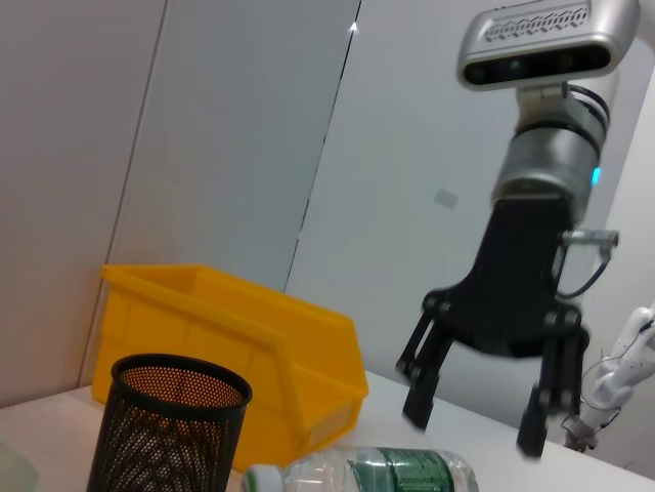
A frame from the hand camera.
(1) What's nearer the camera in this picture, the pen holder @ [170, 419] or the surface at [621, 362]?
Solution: The pen holder @ [170, 419] is nearer the lens.
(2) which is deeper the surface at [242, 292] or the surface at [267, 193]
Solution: Looks like the surface at [267, 193].
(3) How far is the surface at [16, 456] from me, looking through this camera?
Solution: That's 33.6 centimetres.
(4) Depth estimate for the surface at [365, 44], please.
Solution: Roughly 90.5 centimetres.
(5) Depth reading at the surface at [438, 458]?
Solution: Depth: 47.1 centimetres.
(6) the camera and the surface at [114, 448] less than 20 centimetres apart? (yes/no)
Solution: no
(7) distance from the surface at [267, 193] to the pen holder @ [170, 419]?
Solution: My estimate is 50.7 centimetres.
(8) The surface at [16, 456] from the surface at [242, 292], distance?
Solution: About 30.9 centimetres, straight-line.
